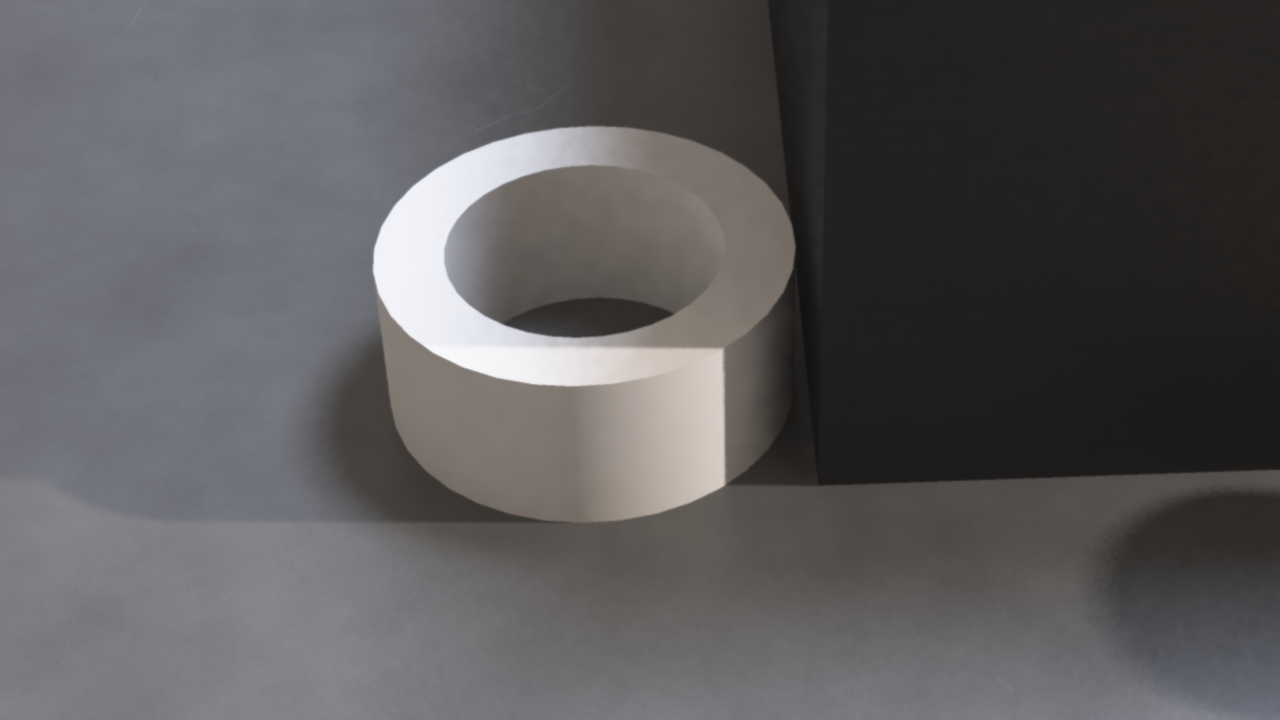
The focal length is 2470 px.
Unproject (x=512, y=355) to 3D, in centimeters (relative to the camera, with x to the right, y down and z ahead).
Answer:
(-3.3, -0.1, 63.4)

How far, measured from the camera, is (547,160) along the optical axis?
2.292 ft

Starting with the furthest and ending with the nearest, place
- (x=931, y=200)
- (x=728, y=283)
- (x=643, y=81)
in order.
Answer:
(x=643, y=81)
(x=728, y=283)
(x=931, y=200)

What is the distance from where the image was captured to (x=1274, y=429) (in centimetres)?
65.2

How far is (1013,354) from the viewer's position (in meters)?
0.634

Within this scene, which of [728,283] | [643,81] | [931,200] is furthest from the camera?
[643,81]

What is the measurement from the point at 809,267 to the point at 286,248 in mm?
174

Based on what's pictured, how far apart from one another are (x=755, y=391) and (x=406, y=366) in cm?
9.3

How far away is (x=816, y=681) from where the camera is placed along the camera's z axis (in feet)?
2.000

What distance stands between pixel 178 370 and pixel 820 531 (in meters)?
0.194

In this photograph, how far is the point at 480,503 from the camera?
26.04 inches

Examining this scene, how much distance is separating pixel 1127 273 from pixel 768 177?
177mm

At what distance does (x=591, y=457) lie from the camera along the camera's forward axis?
2.100 ft

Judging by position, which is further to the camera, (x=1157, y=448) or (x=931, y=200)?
(x=1157, y=448)

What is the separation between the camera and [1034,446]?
655 millimetres

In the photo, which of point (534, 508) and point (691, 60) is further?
point (691, 60)

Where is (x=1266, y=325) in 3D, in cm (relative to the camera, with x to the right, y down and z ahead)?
(16.0, -0.9, 62.9)

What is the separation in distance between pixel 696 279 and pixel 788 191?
70 millimetres

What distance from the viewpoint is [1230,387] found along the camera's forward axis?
64.2 cm

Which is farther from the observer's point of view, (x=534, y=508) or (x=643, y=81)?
(x=643, y=81)

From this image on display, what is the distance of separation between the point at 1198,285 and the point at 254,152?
0.317 meters

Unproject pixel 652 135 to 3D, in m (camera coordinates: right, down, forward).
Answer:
(0.004, -0.064, 0.706)

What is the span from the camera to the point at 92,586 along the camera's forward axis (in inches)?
25.31
